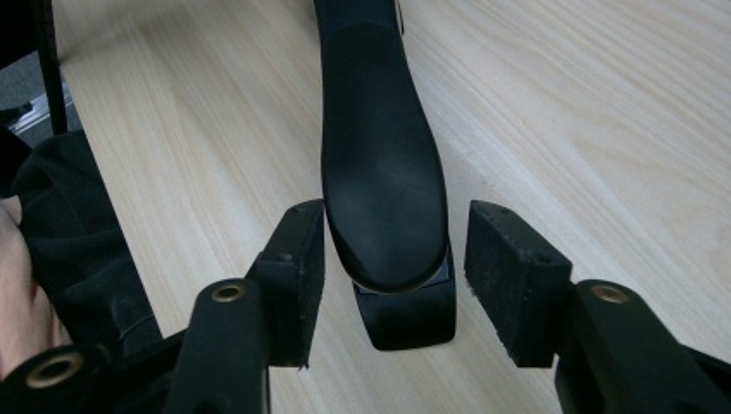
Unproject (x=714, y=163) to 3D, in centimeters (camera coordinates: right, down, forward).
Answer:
(17.5, -2.2, 18.6)

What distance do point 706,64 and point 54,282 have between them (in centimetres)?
39.8

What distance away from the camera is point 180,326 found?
198mm

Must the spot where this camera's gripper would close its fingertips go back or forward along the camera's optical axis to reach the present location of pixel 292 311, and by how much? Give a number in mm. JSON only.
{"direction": "back", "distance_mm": 38}

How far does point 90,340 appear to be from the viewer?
0.223 metres

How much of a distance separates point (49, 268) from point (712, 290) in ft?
1.162

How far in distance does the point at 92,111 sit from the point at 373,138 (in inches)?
9.95

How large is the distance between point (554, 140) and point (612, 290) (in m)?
0.155

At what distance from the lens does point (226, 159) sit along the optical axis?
0.231 metres

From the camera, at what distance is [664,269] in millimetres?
172

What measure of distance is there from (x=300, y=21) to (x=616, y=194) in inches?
8.90

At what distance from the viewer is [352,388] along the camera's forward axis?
175 mm

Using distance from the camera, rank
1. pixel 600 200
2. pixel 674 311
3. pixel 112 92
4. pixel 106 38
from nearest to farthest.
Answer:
1. pixel 674 311
2. pixel 600 200
3. pixel 112 92
4. pixel 106 38

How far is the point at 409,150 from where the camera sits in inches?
4.27

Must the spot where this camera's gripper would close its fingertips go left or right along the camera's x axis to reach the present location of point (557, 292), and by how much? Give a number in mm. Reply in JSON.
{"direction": "right", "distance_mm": 28}

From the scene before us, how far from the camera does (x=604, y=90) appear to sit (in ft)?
0.684

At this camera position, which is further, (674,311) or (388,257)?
(674,311)

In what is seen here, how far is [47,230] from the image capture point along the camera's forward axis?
0.779 ft

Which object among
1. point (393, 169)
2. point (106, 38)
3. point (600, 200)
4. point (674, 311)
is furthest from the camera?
point (106, 38)

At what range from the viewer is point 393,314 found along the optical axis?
0.571ft

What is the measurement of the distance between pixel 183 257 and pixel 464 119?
0.179m

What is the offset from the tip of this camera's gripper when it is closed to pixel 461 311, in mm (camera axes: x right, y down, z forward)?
(38, 41, 67)

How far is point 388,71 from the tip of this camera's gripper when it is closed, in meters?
0.070

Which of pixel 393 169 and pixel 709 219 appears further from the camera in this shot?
pixel 709 219

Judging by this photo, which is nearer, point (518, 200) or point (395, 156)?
point (395, 156)

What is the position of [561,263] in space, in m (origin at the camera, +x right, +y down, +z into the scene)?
(0.038, 0.011, 0.071)

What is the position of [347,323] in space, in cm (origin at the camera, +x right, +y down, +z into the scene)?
(-0.8, 5.7, 18.6)
